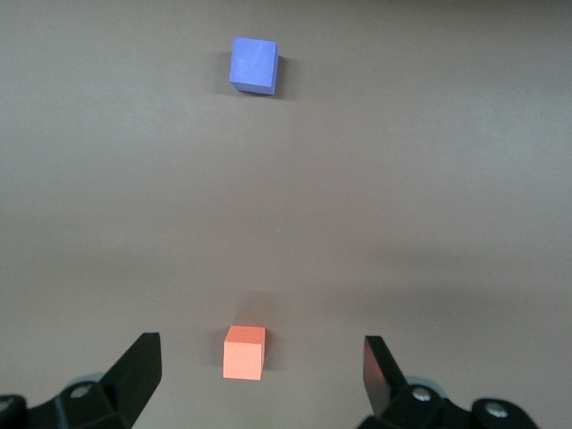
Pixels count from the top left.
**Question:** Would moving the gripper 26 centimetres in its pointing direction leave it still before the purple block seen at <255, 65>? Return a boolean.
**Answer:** True

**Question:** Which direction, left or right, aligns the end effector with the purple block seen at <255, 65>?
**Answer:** Left.

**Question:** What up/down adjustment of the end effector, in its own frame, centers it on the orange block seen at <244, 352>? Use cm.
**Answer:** Down by 20.2 centimetres.

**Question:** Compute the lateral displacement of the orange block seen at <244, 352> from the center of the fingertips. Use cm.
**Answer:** Left by 5.6 centimetres.

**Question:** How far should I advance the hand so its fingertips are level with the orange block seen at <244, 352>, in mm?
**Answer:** 365 millimetres.

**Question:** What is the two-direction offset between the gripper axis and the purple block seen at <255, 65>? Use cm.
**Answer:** Left by 3.2 centimetres, up by 23.0 centimetres.

